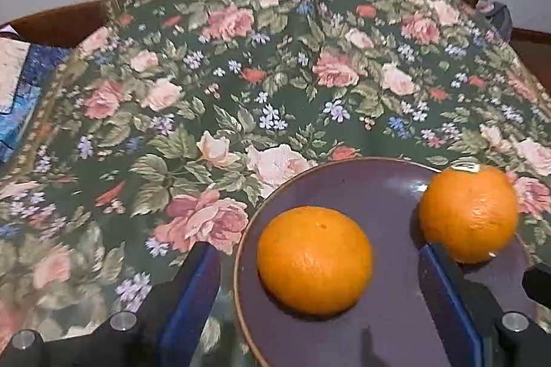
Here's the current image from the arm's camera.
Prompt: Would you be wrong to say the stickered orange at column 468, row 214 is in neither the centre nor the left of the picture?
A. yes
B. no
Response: B

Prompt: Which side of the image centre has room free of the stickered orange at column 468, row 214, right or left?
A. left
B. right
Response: A

